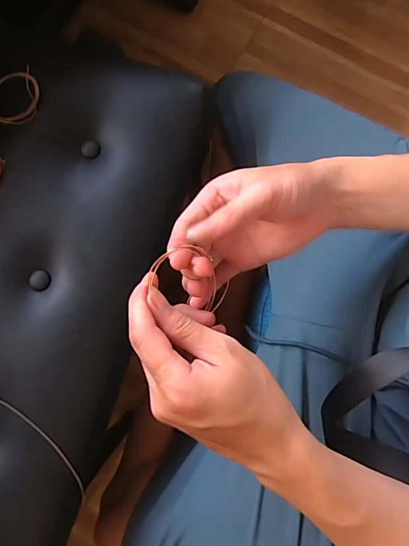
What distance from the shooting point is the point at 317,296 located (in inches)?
16.76

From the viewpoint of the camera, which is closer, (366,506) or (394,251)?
(366,506)

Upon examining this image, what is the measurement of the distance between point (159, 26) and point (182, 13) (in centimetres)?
7.2

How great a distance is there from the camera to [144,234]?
42.1 centimetres

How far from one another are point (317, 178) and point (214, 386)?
0.544 ft

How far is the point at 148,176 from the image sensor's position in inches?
16.65

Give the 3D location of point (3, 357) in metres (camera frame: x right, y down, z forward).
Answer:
(-0.196, 0.082, 0.394)

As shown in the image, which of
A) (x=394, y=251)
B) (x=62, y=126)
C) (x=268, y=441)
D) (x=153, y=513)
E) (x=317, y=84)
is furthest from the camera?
(x=317, y=84)

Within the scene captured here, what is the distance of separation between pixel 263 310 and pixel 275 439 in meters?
0.29

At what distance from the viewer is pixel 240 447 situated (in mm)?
256

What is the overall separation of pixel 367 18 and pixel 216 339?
1.13 metres

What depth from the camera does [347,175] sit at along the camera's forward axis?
1.013ft

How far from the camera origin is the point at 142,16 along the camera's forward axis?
1028 mm

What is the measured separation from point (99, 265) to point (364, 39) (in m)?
1.00

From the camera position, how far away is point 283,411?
254 mm

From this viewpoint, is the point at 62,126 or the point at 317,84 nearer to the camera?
the point at 62,126

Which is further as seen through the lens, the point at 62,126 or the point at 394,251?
the point at 62,126

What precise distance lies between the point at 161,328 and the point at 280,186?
0.12 metres

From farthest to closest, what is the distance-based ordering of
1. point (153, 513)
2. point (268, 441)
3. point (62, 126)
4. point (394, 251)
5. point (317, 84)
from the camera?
1. point (317, 84)
2. point (153, 513)
3. point (62, 126)
4. point (394, 251)
5. point (268, 441)

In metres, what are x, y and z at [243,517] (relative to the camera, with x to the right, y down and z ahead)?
(0.039, 0.242, 0.412)

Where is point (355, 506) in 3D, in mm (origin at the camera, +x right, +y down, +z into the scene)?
(96, 147, 263)

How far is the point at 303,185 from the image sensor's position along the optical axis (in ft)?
0.92

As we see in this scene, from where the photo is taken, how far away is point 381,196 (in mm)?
313
